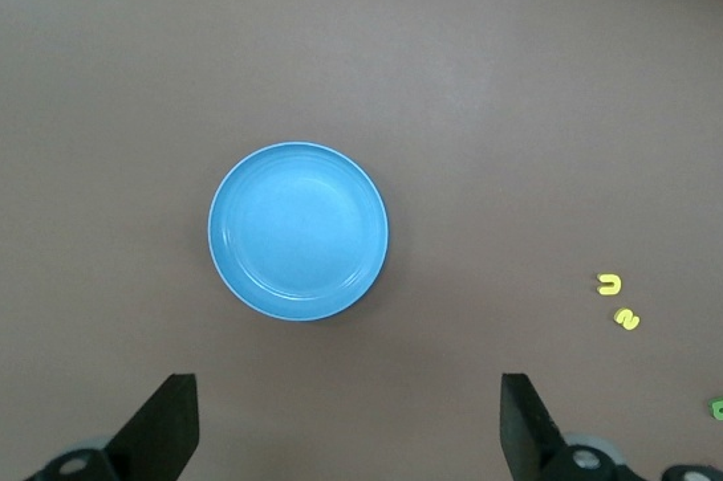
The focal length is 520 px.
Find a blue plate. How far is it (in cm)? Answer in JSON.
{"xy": [300, 231], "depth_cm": 58.3}
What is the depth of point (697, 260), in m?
0.580
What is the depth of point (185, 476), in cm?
61.0
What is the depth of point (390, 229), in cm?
58.5
